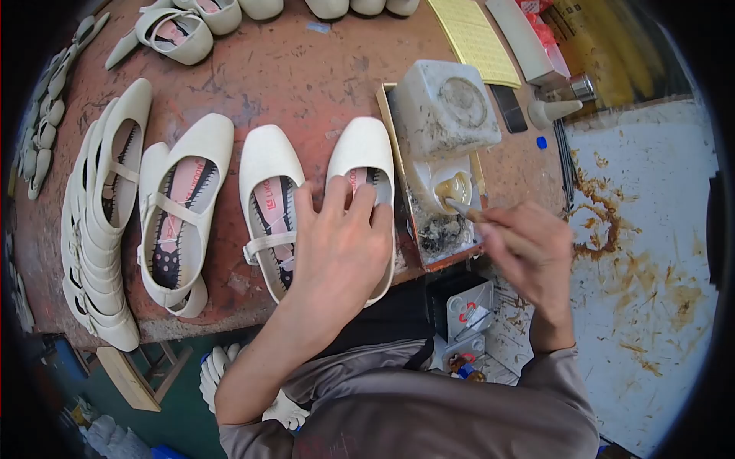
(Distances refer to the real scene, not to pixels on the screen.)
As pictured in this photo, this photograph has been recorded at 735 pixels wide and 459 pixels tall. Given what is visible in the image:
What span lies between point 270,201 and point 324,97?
0.560 feet

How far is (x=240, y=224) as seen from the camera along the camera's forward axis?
0.288 metres

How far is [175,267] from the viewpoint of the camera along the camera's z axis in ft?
0.689

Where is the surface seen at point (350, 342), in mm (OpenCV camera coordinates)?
(-32, 207, 404)

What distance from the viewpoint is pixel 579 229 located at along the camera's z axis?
0.468 meters

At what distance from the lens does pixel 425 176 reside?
1.020ft

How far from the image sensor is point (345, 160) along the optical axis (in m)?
0.283

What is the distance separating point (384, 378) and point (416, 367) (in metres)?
0.110

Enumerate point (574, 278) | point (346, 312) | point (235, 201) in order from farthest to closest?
point (574, 278) > point (235, 201) > point (346, 312)

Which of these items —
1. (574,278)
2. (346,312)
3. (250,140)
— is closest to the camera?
(346,312)

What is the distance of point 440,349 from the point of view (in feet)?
2.952

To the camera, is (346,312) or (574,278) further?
(574,278)

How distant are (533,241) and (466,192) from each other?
0.536 feet

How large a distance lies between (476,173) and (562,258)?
21.5 centimetres

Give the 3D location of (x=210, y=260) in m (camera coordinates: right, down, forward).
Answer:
(-0.223, 0.040, 0.278)

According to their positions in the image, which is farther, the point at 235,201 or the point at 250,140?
the point at 235,201

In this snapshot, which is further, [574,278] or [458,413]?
[574,278]

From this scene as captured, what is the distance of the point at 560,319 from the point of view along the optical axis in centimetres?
20.4

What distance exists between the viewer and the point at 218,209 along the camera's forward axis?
10.91 inches

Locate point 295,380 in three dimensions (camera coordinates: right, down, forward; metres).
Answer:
(-0.131, 0.271, 0.352)

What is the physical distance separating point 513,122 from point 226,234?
1.851 feet

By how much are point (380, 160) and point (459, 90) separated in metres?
0.138

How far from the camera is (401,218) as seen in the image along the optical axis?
33.7 cm
